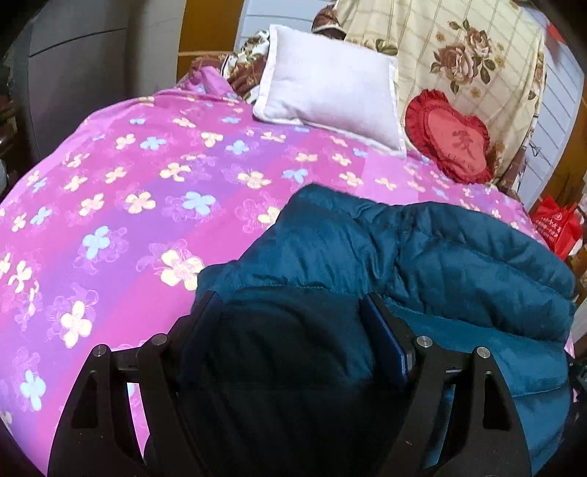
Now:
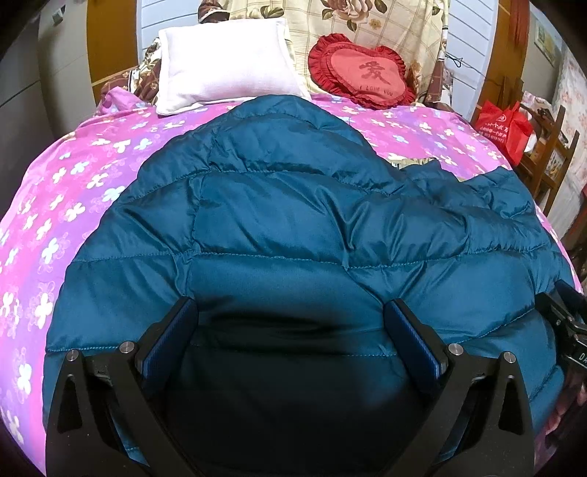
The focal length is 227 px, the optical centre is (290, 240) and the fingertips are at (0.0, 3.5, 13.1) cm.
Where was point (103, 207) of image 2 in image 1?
[183, 217]
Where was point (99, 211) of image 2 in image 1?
[178, 220]
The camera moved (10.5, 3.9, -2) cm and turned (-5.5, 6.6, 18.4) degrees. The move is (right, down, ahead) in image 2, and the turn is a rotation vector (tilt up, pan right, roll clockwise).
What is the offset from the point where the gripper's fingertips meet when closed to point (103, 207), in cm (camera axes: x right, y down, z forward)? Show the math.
Match in image 1: (183, 217)
Lens distortion: too large to triangulate
Depth ~ 21.6 cm
Right of the camera ~ -24.2 cm
Down from the camera ~ -4.2 cm
From the fingertips = (right, down, depth) - fingertips = (-24.2, -4.2, 21.6) - (0.0, 3.5, 13.1) = (-24.2, -7.7, 8.5) cm
Is that point where the fingertips would close? no
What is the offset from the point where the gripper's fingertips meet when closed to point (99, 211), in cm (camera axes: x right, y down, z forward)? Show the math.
Match in image 1: (178, 220)
Lens distortion: too large to triangulate
Depth ~ 21.2 cm
Right of the camera ~ -24.5 cm
Down from the camera ~ -3.7 cm
From the fingertips = (right, down, depth) - fingertips = (-24.5, -3.7, 21.2) - (0.0, 3.5, 13.1) = (-24.5, -7.2, 8.1) cm
Is that point where the fingertips would close? no
